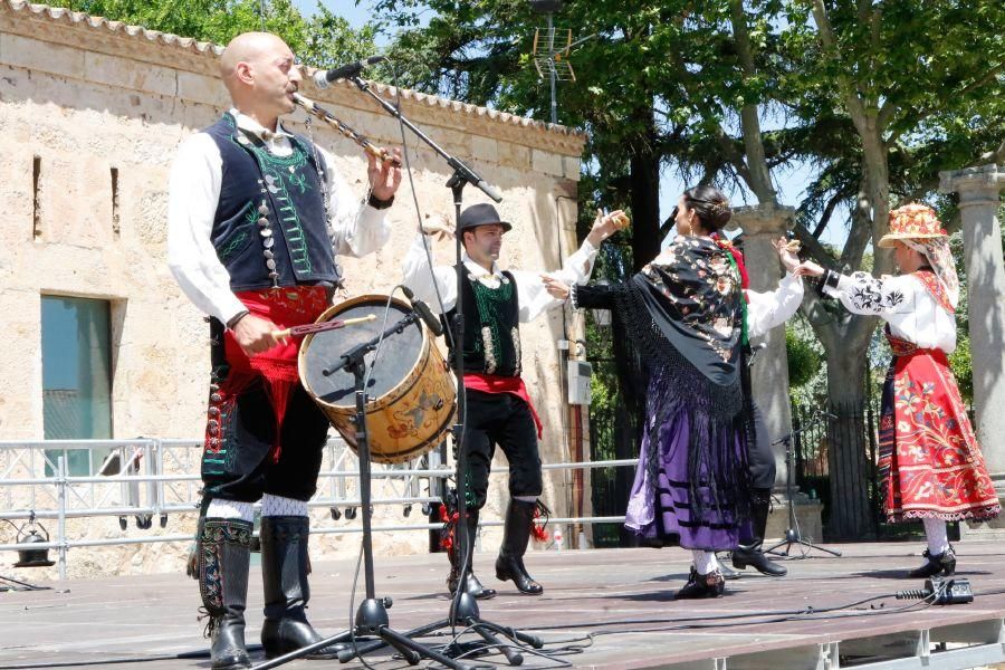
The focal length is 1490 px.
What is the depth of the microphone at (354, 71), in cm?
470.3
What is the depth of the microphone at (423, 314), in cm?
448.8
